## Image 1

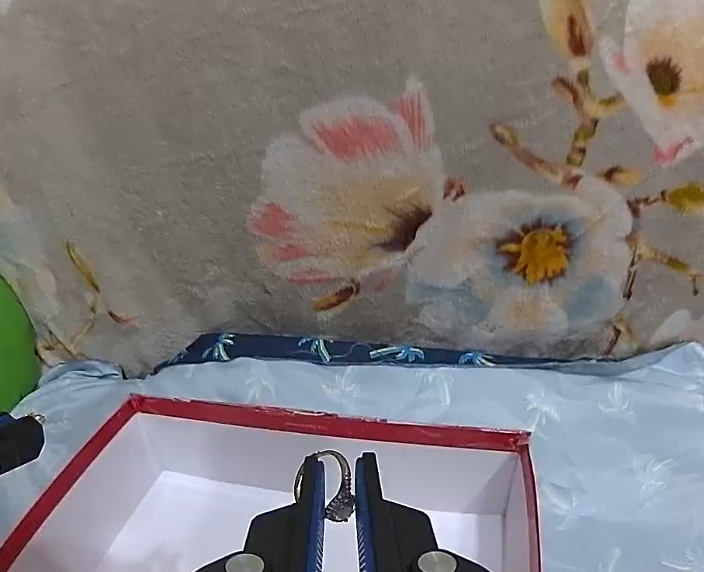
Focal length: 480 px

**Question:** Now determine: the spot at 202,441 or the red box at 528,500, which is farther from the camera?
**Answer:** the spot at 202,441

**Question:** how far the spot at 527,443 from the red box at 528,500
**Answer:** about 1.7 inches

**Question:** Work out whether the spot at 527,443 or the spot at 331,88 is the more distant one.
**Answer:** the spot at 331,88

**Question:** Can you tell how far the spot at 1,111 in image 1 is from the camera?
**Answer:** about 15.4 inches

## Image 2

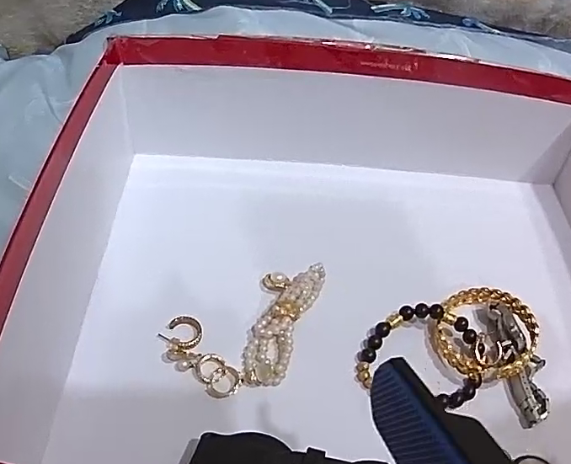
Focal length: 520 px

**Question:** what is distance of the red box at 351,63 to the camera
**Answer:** about 11.5 inches

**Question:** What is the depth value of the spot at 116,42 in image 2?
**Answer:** about 10.8 inches

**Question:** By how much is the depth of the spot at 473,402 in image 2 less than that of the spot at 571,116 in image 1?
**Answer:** 3.6 inches

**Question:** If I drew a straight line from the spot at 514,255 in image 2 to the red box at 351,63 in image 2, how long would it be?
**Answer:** about 6.2 inches

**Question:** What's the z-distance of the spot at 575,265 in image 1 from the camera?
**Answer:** about 16.1 inches

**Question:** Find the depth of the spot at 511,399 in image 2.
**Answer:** about 9.7 inches

